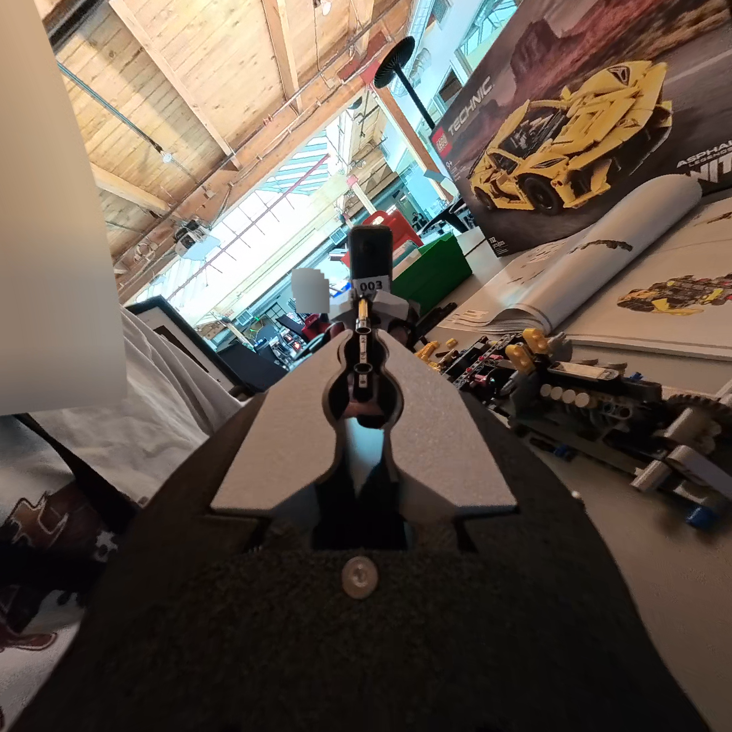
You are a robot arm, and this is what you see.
Question: How long would a straight line from the thin dark rod near <362, 368> to the half-built chassis near <574, 400> be? Reply in plain English.
Answer: About 4.8 inches apart.

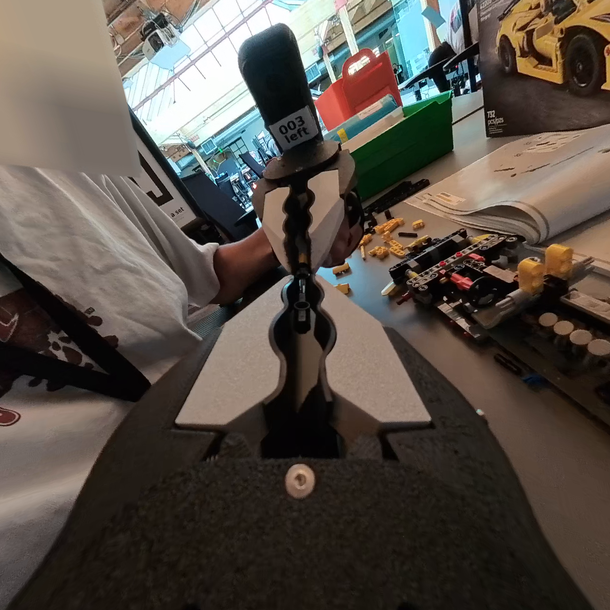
Question: How long would a straight line from the spot at pixel <169, 339> to the spot at pixel <177, 75> be? Reply in plain English.
Answer: About 255.2 inches apart.

